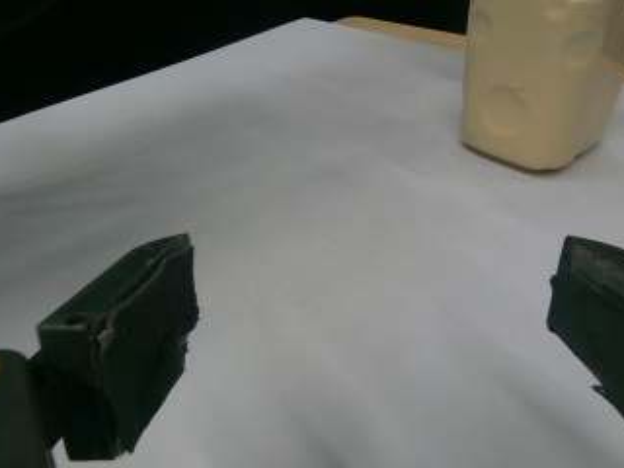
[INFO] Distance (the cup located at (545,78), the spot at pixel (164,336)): 24.8 centimeters.
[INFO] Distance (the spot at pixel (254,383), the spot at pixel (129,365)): 13.5 centimeters.
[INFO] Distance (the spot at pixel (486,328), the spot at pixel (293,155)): 20.8 centimeters.
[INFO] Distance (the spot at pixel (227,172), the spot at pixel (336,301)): 16.3 centimeters.
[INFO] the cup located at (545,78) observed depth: 23.6 centimeters.
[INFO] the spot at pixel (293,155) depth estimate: 34.6 centimeters.
